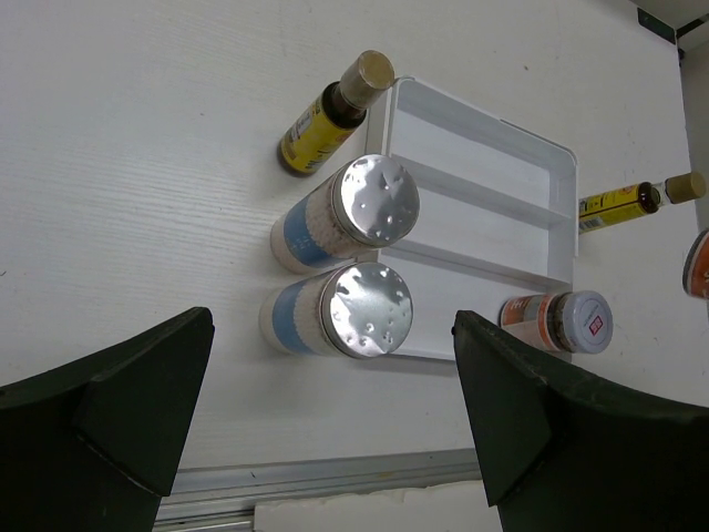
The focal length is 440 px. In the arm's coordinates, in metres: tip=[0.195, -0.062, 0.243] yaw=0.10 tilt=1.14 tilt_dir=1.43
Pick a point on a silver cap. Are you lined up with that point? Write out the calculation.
Silver cap: at (368, 305)
Going straight down, the gripper lands at: (208, 339)
Offset right in the picture ≈ 0.063 m
Offset up in the picture ≈ 0.017 m
Picture right, in the arm's axes = (cos(yaw), sin(yaw)) = (cos(0.10), sin(0.10)) = (0.995, 0.100)
Picture up, in the arm's axes = (-sin(yaw), cos(yaw)) = (-0.100, 0.995)
Move = offset right × picture right + offset up × picture up = 0.063 × (0.995, 0.100) + 0.017 × (-0.100, 0.995) = (0.061, 0.023) m
New position = tip + move = (0.195, -0.062) + (0.061, 0.023) = (0.256, -0.039) m
Length of the move = √(0.061² + 0.023²) = 0.065 m
Lined up (within 0.02 m)? 0.065 ≥ 0.02, so no
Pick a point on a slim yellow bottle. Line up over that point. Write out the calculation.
Slim yellow bottle: at (336, 113)
Going straight down, the gripper lands at: (208, 339)
Offset right in the picture ≈ 0.059 m
Offset up in the picture ≈ 0.159 m
Picture right, in the arm's axes = (cos(yaw), sin(yaw)) = (cos(0.10), sin(0.10)) = (0.995, 0.100)
Picture up, in the arm's axes = (-sin(yaw), cos(yaw)) = (-0.100, 0.995)
Move = offset right × picture right + offset up × picture up = 0.059 × (0.995, 0.100) + 0.159 × (-0.100, 0.995) = (0.043, 0.164) m
New position = tip + move = (0.195, -0.062) + (0.043, 0.164) = (0.238, 0.102) m
Length of the move = √(0.043² + 0.164²) = 0.170 m
Lined up already (within 0.02 m)? 0.170 ≥ 0.02, so no
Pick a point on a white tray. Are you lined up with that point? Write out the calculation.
White tray: at (493, 238)
Going straight down, the gripper lands at: (208, 339)
Offset right in the picture ≈ 0.307 m
Offset up in the picture ≈ 0.121 m
Picture right, in the arm's axes = (cos(yaw), sin(yaw)) = (cos(0.10), sin(0.10)) = (0.995, 0.100)
Picture up, in the arm's axes = (-sin(yaw), cos(yaw)) = (-0.100, 0.995)
Move = offset right × picture right + offset up × picture up = 0.307 × (0.995, 0.100) + 0.121 × (-0.100, 0.995) = (0.293, 0.151) m
New position = tip + move = (0.195, -0.062) + (0.293, 0.151) = (0.488, 0.089) m
Length of the move = √(0.293² + 0.151²) = 0.330 m
Lined up (within 0.02 m)? 0.330 ≥ 0.02, so no
